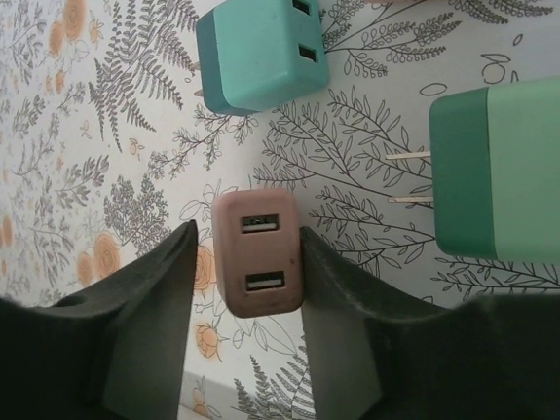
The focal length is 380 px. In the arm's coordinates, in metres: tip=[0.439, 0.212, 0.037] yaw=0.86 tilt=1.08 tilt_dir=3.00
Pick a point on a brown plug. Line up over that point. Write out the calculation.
Brown plug: at (258, 264)
Spot straight below the gripper: (283, 228)
Error right in the image ~ 0.022 m, ignoring height (the point only appears left of the landing spot because of the viewpoint)
Error up in the image ~ -0.006 m
Image right, in the arm's axes = (cos(yaw), sin(yaw)) = (cos(0.86), sin(0.86)) = (0.652, 0.758)
Image up, in the arm's axes = (-sin(yaw), cos(yaw)) = (-0.758, 0.652)
Move = error right * image right + error up * image up = 0.022 * (0.652, 0.758) + (-0.006) * (-0.758, 0.652) = (0.019, 0.013) m
Target = tip + move = (0.439, 0.212) + (0.019, 0.013) = (0.458, 0.225) m
Length of the move = sqrt(0.019**2 + 0.013**2) = 0.023 m
Lined up before the move (within 0.02 m)? 0.023 >= 0.02, so no
